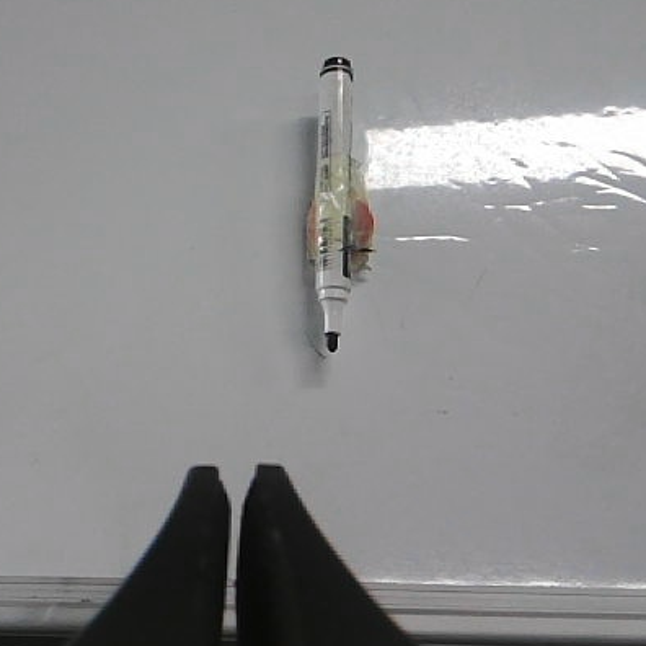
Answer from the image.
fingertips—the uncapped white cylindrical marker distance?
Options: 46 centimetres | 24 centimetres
24 centimetres
